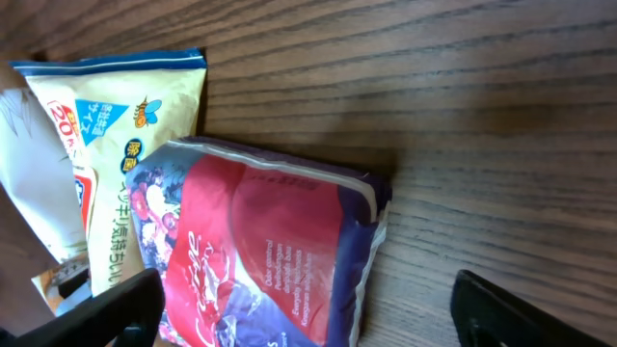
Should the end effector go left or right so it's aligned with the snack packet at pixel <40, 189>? From what I can see, left.
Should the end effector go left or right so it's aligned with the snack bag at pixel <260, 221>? From what I can see, left.
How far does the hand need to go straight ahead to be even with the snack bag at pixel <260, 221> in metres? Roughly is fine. Around 0.03 m to go.
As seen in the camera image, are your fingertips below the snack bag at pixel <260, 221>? Yes.
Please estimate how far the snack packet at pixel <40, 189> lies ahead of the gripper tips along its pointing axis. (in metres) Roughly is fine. It's 0.13 m.
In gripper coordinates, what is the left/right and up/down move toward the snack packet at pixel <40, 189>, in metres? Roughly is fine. It's 0.20 m to the left and 0.04 m down.
